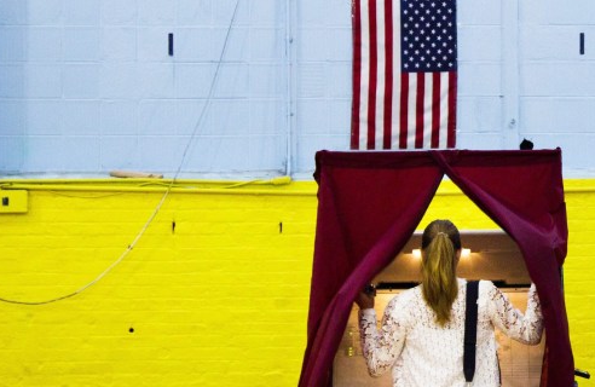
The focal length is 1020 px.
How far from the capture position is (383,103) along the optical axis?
7.21m

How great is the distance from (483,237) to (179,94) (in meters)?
2.73

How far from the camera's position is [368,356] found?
479cm

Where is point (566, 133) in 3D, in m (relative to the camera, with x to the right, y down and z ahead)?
(1.90, -0.42, 7.38)

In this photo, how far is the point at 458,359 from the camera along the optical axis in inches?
184

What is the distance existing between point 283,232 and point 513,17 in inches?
88.2

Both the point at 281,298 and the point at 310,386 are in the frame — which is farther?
the point at 281,298

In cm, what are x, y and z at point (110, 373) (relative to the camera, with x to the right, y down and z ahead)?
(-126, 122, 688)

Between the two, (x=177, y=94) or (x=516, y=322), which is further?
(x=177, y=94)

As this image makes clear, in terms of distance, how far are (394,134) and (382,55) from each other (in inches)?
22.6

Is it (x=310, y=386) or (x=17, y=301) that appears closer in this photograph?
(x=310, y=386)

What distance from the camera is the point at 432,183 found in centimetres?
487

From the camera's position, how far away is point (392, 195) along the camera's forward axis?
4877mm

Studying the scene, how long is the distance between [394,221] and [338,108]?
250 cm

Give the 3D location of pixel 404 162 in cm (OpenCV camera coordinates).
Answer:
(50, -15, 488)

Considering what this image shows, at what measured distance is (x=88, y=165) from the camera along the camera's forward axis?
7.11m

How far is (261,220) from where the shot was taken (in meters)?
7.01

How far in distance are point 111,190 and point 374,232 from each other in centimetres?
266

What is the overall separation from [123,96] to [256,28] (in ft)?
3.46

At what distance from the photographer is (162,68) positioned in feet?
23.5

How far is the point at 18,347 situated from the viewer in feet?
22.4
